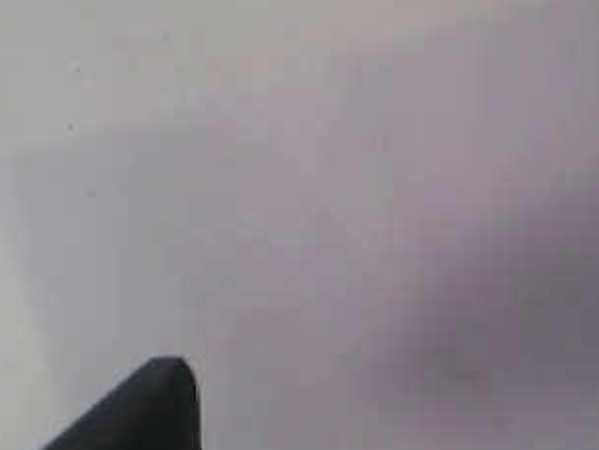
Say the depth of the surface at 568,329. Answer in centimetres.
14.4 centimetres

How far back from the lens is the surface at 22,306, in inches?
6.0 inches

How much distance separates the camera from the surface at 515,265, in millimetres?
145 millimetres

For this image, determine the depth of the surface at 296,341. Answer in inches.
5.8 inches

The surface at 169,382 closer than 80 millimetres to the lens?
nope

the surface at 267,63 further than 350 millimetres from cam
nope

